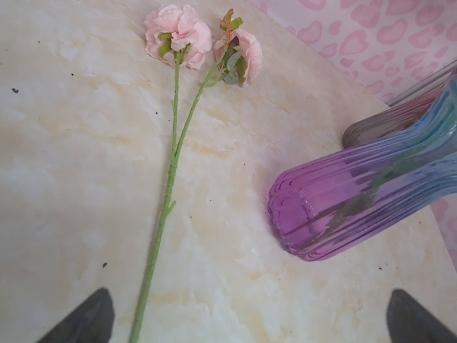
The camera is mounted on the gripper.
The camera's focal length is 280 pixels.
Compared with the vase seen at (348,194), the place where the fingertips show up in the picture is lower.
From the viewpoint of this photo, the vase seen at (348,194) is 27 centimetres away.
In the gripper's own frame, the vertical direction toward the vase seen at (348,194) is down.
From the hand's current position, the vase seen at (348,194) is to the right.
